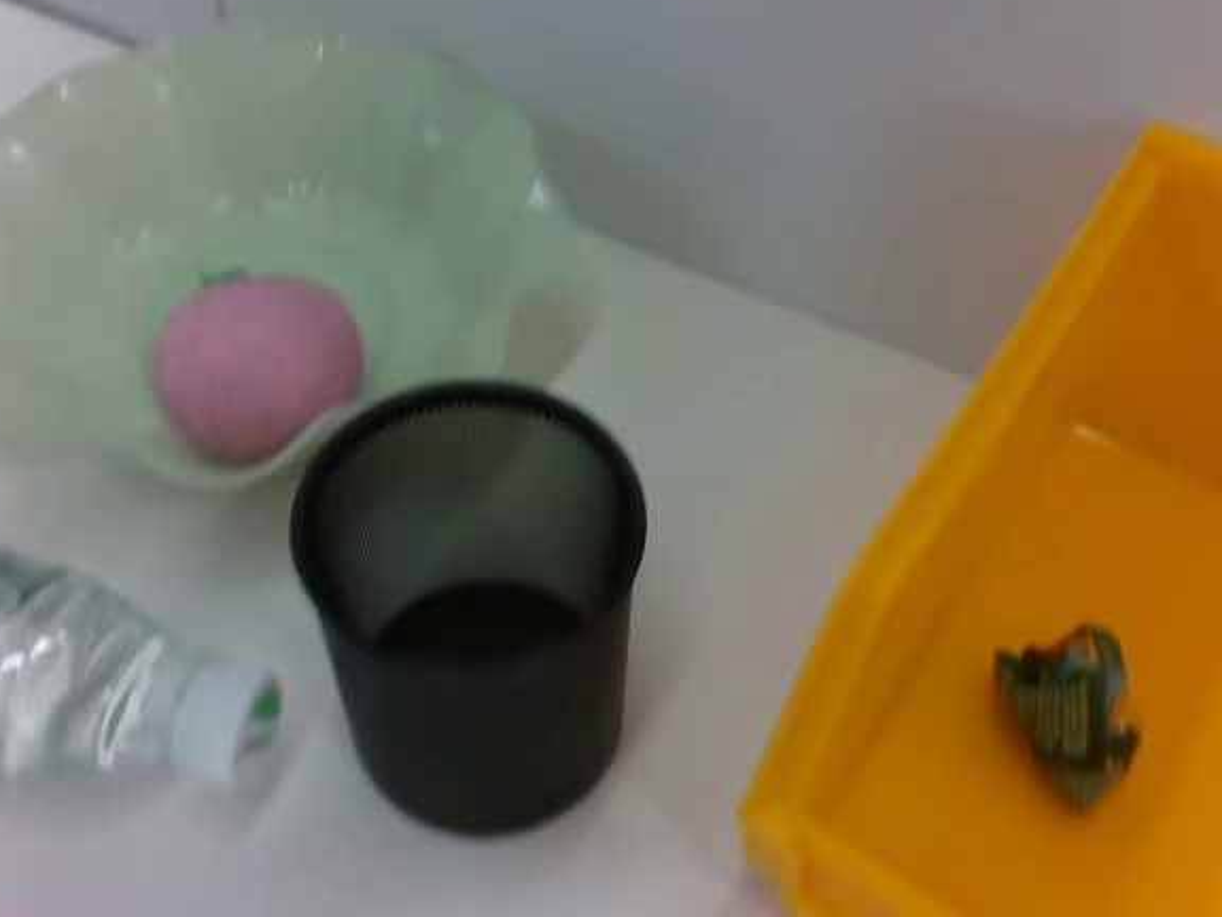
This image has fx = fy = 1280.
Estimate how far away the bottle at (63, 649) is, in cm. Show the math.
Physical span ≈ 5.3 cm
Edges: (32, 777), (82, 575)
Span in the image = √((82 - 32)² + (777 - 575)²) = 208 px
Depth = focal length · physical span / span in the image = 1280 · 5.3 / 208 = 32.6 cm
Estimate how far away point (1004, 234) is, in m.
0.401
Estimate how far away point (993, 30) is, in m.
0.356
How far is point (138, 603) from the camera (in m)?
0.400
